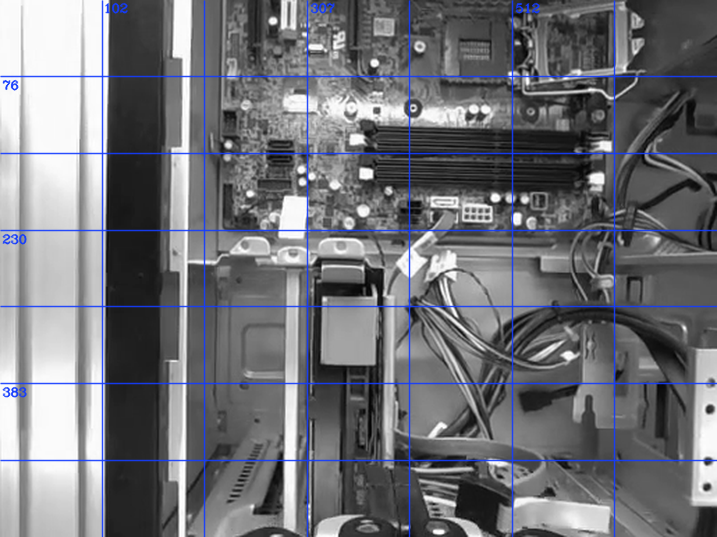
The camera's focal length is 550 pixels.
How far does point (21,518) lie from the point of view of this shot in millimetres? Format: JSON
{"result_mm": 362}

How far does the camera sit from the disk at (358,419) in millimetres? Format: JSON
{"result_mm": 215}

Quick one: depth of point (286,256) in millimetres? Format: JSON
{"result_mm": 208}

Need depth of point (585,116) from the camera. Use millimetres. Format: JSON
{"result_mm": 355}

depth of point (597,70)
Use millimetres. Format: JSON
{"result_mm": 339}

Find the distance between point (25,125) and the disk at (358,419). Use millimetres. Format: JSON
{"result_mm": 307}

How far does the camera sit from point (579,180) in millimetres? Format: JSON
{"result_mm": 348}

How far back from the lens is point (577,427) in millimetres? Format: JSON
{"result_mm": 370}

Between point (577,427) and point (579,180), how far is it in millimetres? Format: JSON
{"result_mm": 166}

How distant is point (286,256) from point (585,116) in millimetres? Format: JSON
{"result_mm": 245}

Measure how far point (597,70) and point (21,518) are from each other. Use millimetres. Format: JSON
{"result_mm": 474}

